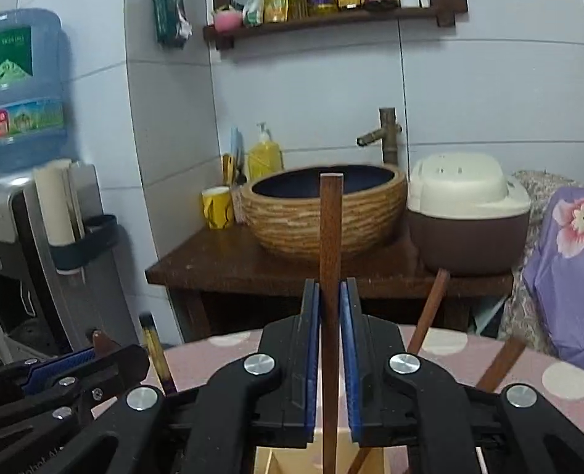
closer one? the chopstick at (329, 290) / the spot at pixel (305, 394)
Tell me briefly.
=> Closer: the spot at pixel (305, 394)
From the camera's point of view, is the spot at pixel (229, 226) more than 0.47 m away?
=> yep
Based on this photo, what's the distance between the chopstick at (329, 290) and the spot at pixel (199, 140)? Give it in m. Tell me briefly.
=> 1.04 m or so.
